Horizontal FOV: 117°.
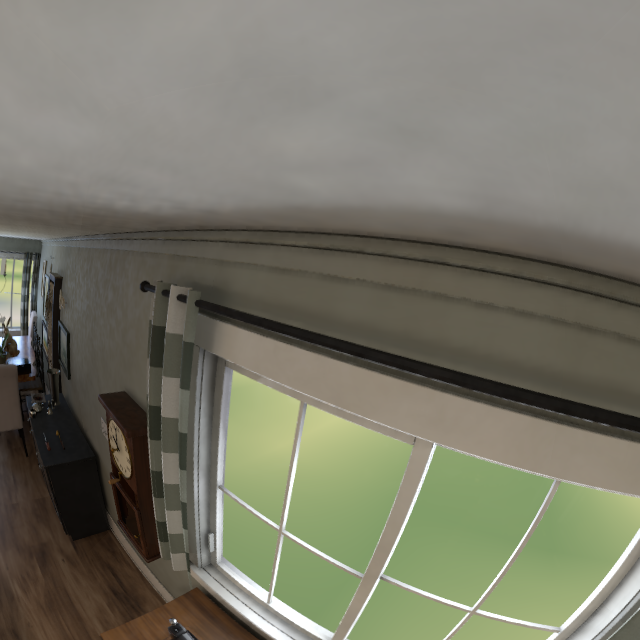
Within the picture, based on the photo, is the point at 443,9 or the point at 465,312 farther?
the point at 465,312

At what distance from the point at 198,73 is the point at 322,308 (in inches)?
21.48

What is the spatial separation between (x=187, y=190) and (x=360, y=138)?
30.9cm

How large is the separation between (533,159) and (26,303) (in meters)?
6.52

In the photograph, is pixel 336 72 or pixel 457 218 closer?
pixel 336 72

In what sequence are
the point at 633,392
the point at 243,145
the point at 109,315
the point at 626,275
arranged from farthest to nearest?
the point at 109,315, the point at 633,392, the point at 626,275, the point at 243,145

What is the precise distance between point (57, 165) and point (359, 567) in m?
3.55

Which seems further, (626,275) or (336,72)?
(626,275)

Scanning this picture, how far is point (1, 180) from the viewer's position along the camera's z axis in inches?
11.38

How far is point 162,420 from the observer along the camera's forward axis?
2.681 ft

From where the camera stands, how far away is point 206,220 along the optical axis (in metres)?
0.67

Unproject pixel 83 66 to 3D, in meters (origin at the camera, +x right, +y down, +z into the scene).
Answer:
(-0.133, -0.142, 0.096)

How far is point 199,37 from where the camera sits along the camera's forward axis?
0.09m

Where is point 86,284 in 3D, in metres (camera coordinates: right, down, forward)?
(-1.579, -0.240, 1.692)

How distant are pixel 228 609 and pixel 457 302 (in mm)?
1532

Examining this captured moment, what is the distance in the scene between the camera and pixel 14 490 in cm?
156.4

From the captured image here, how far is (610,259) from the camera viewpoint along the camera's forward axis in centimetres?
26.3

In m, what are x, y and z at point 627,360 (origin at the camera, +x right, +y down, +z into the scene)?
(0.500, 0.066, 0.328)

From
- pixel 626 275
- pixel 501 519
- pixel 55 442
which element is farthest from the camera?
pixel 501 519

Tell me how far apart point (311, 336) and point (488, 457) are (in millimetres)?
376

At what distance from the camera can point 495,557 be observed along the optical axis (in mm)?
2499

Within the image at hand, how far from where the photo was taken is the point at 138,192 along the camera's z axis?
1.385 feet

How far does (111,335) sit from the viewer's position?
53.62 inches
